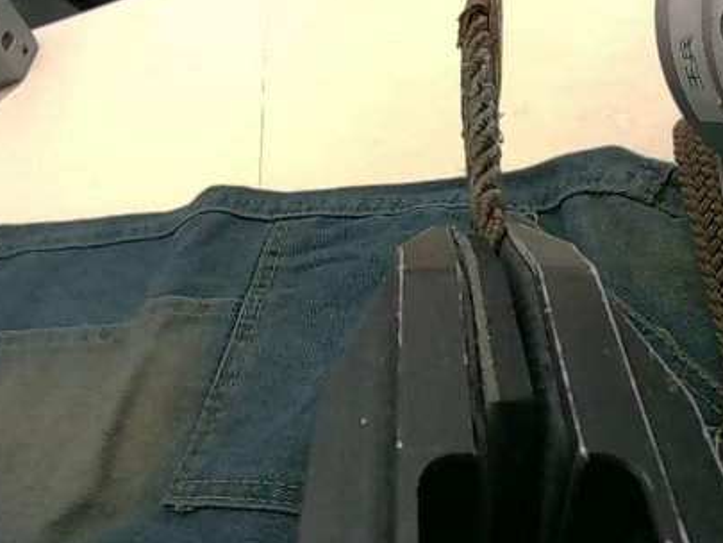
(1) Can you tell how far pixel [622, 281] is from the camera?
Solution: I'd estimate 270 mm.
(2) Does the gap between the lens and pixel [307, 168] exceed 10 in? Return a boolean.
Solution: True
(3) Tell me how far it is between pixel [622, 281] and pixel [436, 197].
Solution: Close to 106 mm.
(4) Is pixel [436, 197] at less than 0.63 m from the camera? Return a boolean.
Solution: True
